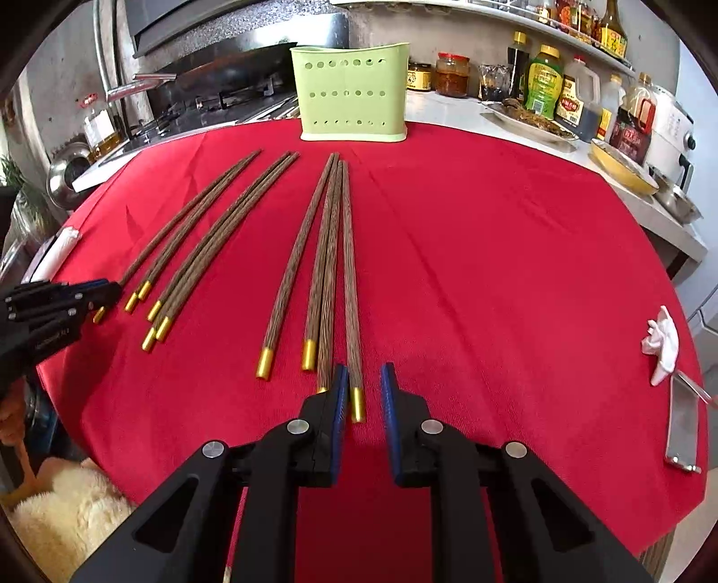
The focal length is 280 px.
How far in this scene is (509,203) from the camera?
22.2 centimetres

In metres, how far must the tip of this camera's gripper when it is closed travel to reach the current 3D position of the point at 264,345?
0.055

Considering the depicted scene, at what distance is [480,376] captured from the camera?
0.131 meters

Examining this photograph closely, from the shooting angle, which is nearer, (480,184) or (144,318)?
(144,318)

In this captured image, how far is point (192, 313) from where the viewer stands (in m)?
0.158

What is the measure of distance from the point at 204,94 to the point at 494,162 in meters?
0.706

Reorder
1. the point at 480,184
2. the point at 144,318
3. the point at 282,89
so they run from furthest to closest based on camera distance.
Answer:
the point at 282,89, the point at 480,184, the point at 144,318

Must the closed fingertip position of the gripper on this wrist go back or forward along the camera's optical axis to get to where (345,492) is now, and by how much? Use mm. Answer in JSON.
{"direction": "back", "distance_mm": 28}

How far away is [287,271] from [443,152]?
0.807 ft

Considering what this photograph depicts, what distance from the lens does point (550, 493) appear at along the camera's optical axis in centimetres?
4.6

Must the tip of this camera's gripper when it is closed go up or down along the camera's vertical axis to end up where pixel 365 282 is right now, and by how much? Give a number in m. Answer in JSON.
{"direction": "up", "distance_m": 0.051}

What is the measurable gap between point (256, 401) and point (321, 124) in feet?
1.085

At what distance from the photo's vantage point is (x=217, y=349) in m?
0.143

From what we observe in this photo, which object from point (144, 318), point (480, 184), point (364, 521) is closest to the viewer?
point (364, 521)

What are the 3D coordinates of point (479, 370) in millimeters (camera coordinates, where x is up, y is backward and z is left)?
(-34, -133, -61)

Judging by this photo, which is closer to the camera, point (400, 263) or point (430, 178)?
point (400, 263)

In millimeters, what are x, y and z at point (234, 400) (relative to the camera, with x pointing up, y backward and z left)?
(-49, -126, 66)

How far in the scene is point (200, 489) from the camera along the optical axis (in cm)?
4.8

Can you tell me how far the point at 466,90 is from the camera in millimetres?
540

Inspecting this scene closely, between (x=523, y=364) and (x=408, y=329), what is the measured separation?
0.226ft

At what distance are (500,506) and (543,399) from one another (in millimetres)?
89

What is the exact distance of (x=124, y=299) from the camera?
167 millimetres

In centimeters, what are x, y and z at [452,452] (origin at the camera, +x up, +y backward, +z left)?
(-4.0, -6.5, -2.5)

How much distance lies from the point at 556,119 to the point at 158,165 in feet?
3.172

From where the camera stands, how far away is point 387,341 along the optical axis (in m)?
0.145

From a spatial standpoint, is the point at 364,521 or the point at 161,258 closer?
the point at 364,521

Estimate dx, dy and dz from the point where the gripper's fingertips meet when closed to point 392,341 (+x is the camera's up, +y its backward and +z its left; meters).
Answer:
(0.018, -0.015, -0.015)
